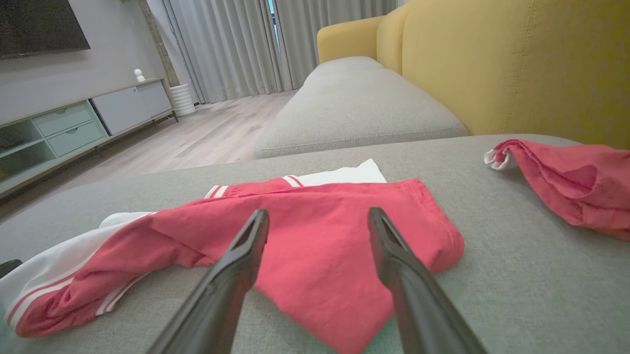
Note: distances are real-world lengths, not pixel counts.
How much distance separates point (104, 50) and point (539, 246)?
347.3cm

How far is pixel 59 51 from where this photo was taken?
1936 mm

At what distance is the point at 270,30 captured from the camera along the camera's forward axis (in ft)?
11.06

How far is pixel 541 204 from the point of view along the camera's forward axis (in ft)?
0.74

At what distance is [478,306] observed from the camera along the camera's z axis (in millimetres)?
154

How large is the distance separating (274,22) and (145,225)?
12.405 ft

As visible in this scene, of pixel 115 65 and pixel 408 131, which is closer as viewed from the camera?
pixel 408 131

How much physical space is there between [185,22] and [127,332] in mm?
4256

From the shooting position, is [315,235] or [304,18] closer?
[315,235]

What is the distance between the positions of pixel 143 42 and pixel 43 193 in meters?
2.18

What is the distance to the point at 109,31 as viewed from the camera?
251.9 cm

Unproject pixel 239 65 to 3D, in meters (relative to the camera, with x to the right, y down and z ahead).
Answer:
(-1.086, -1.596, 3.616)

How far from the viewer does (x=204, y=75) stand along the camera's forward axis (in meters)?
3.72

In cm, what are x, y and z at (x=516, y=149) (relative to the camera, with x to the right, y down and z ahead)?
(20.4, -2.8, 24.5)

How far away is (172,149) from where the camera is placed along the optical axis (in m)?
1.97

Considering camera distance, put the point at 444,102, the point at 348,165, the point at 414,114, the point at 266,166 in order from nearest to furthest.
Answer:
1. the point at 348,165
2. the point at 266,166
3. the point at 414,114
4. the point at 444,102

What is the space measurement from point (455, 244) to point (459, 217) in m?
0.06

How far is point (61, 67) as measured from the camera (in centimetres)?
200.9

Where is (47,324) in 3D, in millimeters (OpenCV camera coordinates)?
(-218, 119, 176)

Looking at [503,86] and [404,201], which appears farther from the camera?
[503,86]

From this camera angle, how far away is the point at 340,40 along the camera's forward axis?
8.269 feet

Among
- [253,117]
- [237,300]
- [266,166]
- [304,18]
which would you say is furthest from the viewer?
[304,18]

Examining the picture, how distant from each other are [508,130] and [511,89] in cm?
8.1
